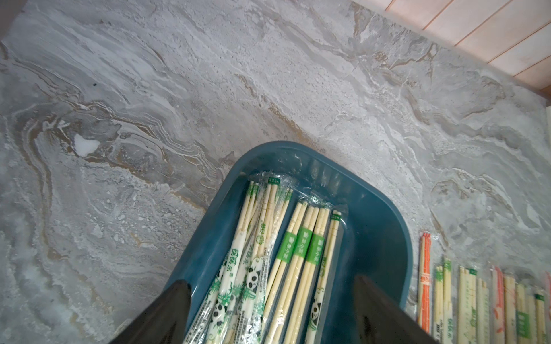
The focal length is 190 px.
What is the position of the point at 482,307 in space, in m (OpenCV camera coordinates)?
(0.257, 0.148, 0.233)

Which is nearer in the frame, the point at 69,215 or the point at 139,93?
the point at 69,215

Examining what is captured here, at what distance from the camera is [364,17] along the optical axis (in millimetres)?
281

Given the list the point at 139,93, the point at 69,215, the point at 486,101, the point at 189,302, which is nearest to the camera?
the point at 189,302

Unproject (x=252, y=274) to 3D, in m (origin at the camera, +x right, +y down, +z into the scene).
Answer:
(-0.016, 0.083, 0.174)

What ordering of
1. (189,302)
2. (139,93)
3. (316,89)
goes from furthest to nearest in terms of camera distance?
(316,89) > (139,93) > (189,302)

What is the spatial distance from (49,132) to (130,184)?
0.269 feet

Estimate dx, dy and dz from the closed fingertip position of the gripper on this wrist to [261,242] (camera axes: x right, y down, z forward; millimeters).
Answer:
(-9, 7, 85)

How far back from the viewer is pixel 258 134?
0.215 metres

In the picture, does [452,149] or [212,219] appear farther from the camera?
[452,149]

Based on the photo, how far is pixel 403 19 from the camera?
310mm

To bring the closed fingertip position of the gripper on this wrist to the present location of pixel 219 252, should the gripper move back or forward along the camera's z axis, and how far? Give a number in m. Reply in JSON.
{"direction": "forward", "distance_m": 0.088}

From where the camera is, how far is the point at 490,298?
24.0 cm

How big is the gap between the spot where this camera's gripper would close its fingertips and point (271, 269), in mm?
103

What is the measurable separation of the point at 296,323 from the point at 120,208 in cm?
19.0

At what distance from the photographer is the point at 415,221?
0.239 metres

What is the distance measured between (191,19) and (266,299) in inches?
11.59

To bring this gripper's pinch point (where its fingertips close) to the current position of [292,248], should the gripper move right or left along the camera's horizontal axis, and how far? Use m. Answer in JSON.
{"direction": "right", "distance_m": 0.022}

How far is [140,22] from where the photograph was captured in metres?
0.209

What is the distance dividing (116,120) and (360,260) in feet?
0.896

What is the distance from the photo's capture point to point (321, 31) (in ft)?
0.852

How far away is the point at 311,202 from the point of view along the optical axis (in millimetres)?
212

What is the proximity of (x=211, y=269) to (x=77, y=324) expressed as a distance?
107 millimetres

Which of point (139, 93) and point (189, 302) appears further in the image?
point (139, 93)

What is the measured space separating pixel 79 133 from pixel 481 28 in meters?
0.564

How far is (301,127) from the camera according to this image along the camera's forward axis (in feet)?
0.750

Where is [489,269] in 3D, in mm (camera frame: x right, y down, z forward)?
(283, 113, 249)
